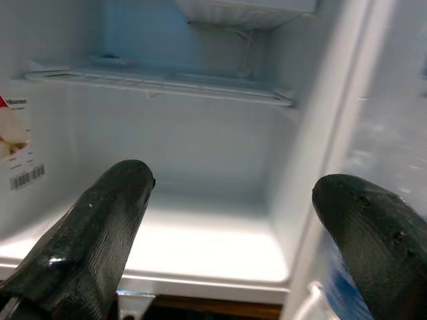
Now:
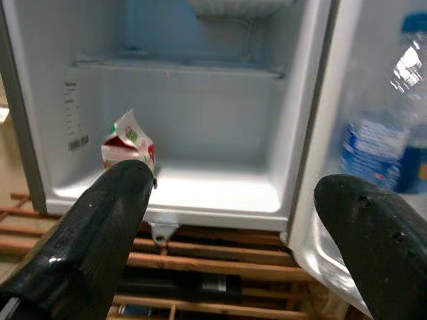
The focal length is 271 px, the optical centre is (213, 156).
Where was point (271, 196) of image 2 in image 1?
[274, 256]
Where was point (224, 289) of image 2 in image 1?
out of view
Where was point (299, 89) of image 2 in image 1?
[324, 130]
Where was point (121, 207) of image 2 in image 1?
on the gripper
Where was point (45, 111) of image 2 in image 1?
out of view
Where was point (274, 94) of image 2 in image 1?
[280, 123]
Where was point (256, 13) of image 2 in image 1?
[260, 23]
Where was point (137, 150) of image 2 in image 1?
hidden
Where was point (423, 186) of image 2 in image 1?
out of view
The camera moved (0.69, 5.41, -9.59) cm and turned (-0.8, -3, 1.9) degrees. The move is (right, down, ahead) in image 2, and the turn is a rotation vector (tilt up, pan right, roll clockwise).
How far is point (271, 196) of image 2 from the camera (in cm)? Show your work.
In image 1: (274, 256)
Lens distortion: small
Corrected for the turn = (274, 256) rotated by (0.8, 3, -1.9) degrees = (292, 251)
Shift in y = 251 − 196 = 55 px
Pixels from centre = 251 − 156 = 95 px
Depth = (focal length × move down − pixels from centre × move ahead) / shift = (271 × 5.41 − 95 × (-9.59)) / 55 = (1466.11 − (-911.05)) / 55 = 2377.16 / 55 = 43.2 cm
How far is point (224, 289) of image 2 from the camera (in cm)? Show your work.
In image 1: out of view, so can't triangulate
Depth ≈ 50.2 cm
